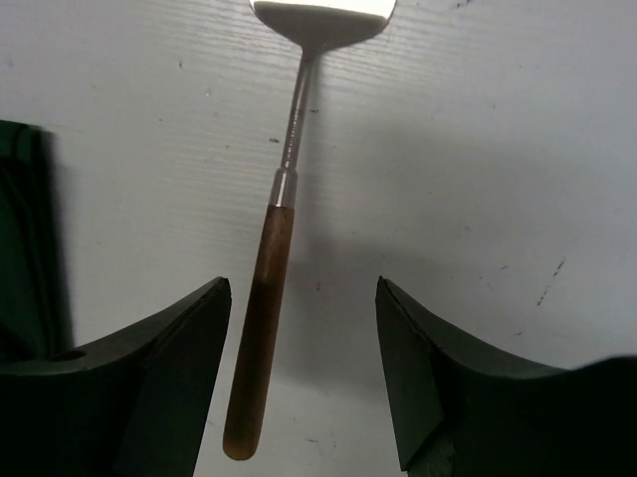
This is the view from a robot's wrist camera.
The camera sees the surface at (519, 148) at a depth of 162 millimetres.
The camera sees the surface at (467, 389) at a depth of 60 millimetres.
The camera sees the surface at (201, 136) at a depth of 176 millimetres.
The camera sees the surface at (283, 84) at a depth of 164 millimetres.
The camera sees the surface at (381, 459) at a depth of 229 millimetres.
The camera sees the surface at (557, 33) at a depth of 146 millimetres.
